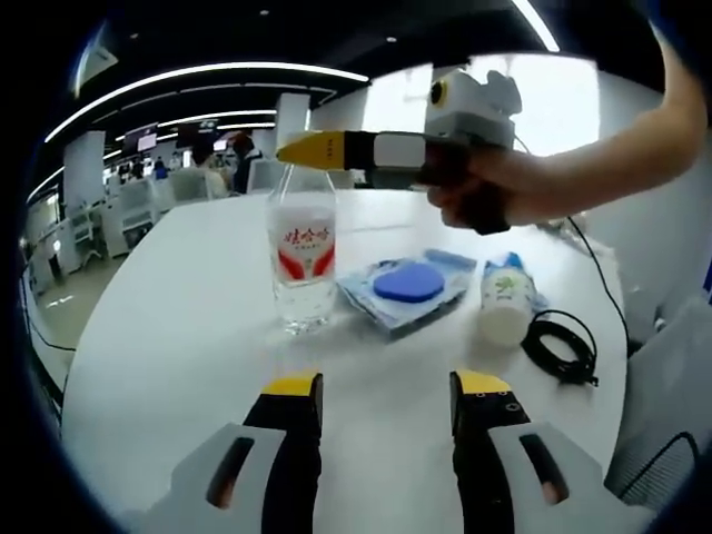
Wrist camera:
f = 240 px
If you measured straight from pixel (527, 392) to the small white bottle located at (506, 303) with a ruler, what would you get? Reply in plain English.
About 90 millimeters.
The small white bottle located at (506, 303) closer than pixel (342, 115)? Reply YES or NO.
YES
Estimate, in the real 3D scene, the distance from pixel (208, 251) to pixel (196, 218). Reply in plain English.
Just about 316 millimeters.
How far is pixel (342, 115) to pixel (389, 267)? Reply in plain English.
Approximately 5433 millimeters.
Is pixel (527, 392) or is pixel (395, 280) the farther one from the camera? Reply in plain English.
Pixel (395, 280) is farther.
Could you figure out which of pixel (208, 251) and pixel (196, 218) is farther away? Reply in plain English.
Pixel (196, 218), I'd say.
Between pixel (389, 267) and pixel (498, 388), which is nearer the lens? Reply in plain English.
I'd say pixel (498, 388).
